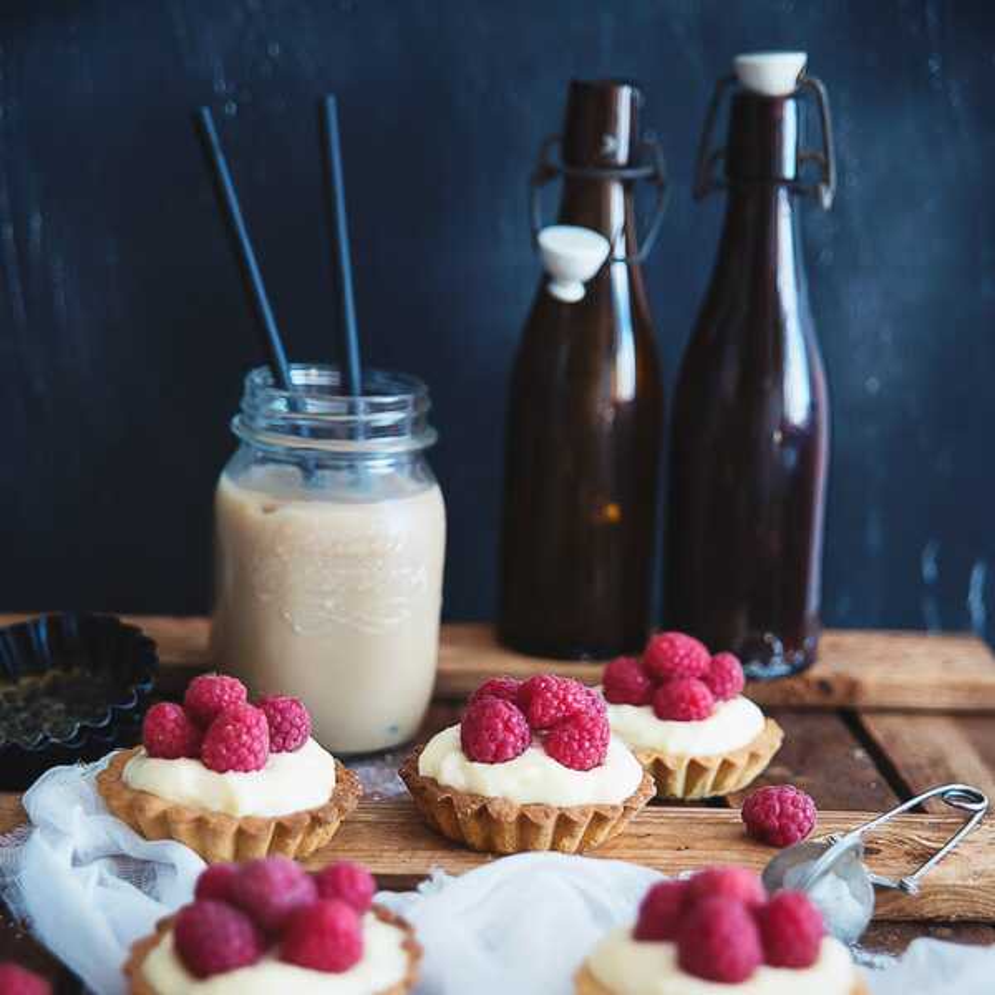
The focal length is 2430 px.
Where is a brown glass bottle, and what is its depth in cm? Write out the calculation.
Position in the image: (750, 418)
Edges: (745, 667), (760, 95)
Span in the image = sqrt((760 - 745)**2 + (667 - 95)**2) = 572 px
Physical span ~ 21.7 cm
Distance from the camera = focal length * physical span / span in the image = 2430 * 21.7 / 572 = 92.2 cm
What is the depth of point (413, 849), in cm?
79.1
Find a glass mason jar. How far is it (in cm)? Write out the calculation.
Position in the image: (332, 554)
Edges: (319, 368), (345, 750)
Span in the image = sqrt((345 - 319)**2 + (750 - 368)**2) = 383 px
Physical span ~ 13.6 cm
Distance from the camera = focal length * physical span / span in the image = 2430 * 13.6 / 383 = 86.3 cm
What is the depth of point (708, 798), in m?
0.853
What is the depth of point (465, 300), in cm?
99.6
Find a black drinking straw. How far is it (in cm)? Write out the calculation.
Position in the image: (342, 249)
Edges: (325, 97), (355, 395)
Span in the image = sqrt((355 - 325)**2 + (395 - 97)**2) = 300 px
Physical span ~ 10.7 cm
Distance from the camera = focal length * physical span / span in the image = 2430 * 10.7 / 300 = 86.7 cm
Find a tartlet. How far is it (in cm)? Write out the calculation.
Position in the image: (276, 951)
Edges: (126, 961), (415, 937)
Span in the image = sqrt((415 - 126)**2 + (961 - 937)**2) = 290 px
Physical span ~ 8.0 cm
Distance from the camera = focal length * physical span / span in the image = 2430 * 8.0 / 290 = 67.0 cm
